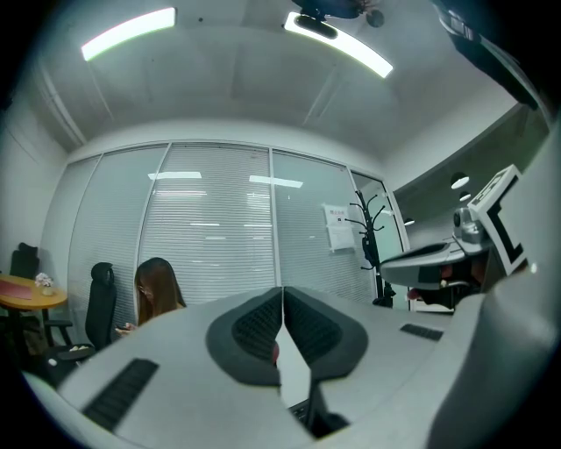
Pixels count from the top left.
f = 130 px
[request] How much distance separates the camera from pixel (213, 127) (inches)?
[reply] 47.0
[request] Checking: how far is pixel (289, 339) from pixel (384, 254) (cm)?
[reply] 160.3
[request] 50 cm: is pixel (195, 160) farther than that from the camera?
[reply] yes
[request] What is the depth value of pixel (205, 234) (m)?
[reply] 0.888
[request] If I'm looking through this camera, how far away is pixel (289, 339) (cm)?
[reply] 56.7
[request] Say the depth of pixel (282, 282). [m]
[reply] 0.948
